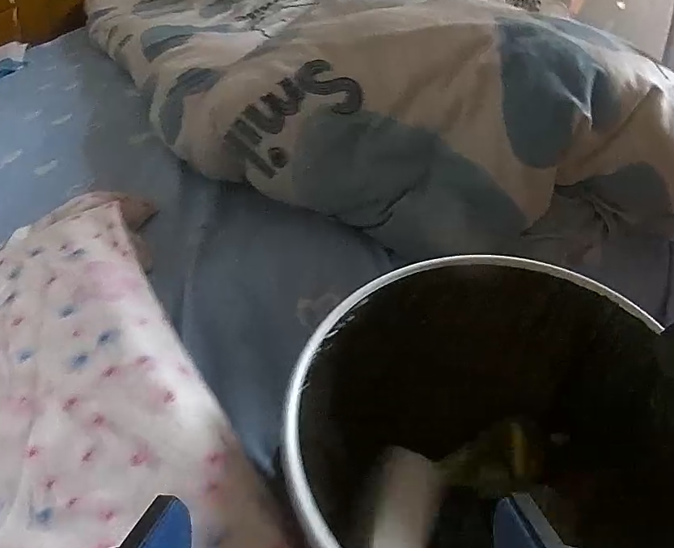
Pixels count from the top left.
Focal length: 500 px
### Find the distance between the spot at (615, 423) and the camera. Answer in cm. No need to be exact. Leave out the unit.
24

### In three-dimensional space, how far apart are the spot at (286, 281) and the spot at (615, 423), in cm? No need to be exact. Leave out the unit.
26

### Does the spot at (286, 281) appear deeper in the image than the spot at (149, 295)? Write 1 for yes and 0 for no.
1

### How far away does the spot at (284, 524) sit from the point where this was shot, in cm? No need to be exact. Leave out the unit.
17

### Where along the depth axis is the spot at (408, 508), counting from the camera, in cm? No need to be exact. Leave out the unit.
23

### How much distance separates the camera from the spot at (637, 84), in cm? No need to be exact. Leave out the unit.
35

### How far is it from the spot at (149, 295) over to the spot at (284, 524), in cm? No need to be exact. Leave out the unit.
18

